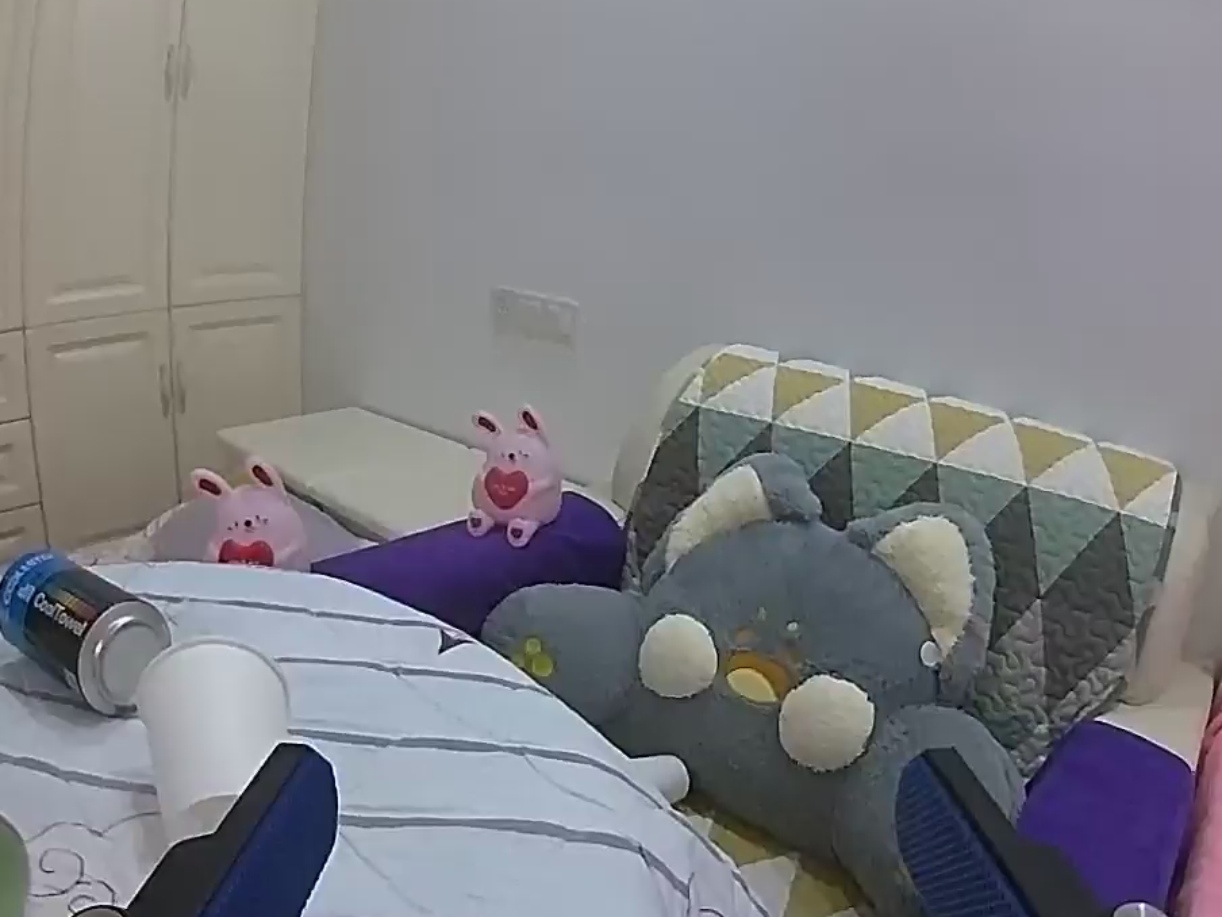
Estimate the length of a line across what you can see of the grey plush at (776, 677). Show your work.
Actual size ≈ 34.4 cm
Edge pixels: (702, 795), (878, 515)
Size in pixels = sqrt((878 - 702)^2 + (795 - 515)^2) = 331 px
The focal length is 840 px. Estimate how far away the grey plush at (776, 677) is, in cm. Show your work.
Depth = focal length * actual size / size in pixels = 840 * 34.4 / 331 = 87.3 cm
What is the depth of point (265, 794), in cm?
10.2
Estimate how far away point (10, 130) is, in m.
1.39
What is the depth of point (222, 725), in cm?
30.2
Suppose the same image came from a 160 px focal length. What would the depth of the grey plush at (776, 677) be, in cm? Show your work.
Depth = focal length * actual size / size in pixels = 160 * 34.4 / 331 = 16.6 cm
